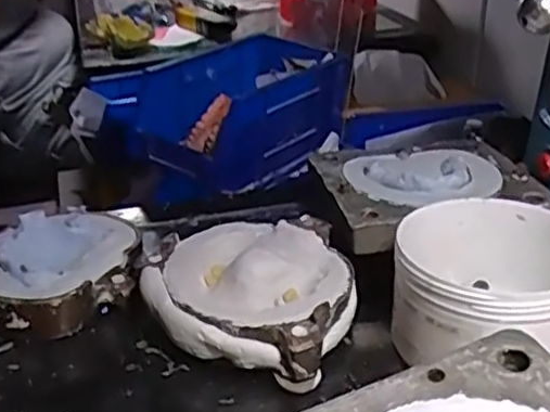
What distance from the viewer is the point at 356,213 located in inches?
16.36

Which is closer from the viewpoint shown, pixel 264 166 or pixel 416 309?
pixel 416 309

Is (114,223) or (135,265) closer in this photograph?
(135,265)

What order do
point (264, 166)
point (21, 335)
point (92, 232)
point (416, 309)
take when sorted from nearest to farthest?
point (416, 309)
point (21, 335)
point (92, 232)
point (264, 166)

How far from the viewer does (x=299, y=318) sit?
0.349m

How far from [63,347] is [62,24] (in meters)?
0.982

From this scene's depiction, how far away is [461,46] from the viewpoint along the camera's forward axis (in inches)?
38.62

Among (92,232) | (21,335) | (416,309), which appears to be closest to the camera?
(416,309)

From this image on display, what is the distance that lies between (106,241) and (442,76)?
0.685 m

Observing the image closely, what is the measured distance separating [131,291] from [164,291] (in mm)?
32

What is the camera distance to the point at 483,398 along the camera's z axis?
255 millimetres

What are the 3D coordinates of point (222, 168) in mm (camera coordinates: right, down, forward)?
(-40, -28, 552)

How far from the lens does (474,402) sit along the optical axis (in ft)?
0.830

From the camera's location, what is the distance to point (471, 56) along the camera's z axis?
3.279 ft

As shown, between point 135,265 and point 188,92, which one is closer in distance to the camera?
point 135,265

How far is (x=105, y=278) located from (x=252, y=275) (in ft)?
0.286

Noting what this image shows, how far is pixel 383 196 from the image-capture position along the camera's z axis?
43.5 cm

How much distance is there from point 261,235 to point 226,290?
4.9 cm

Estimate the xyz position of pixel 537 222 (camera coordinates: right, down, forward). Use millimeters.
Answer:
(136, 9, 383)

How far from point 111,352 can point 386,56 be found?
69.1 cm

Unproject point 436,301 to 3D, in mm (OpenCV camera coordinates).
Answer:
(72, 43, 327)

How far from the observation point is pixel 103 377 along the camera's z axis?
0.360m

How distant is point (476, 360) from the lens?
0.268 metres
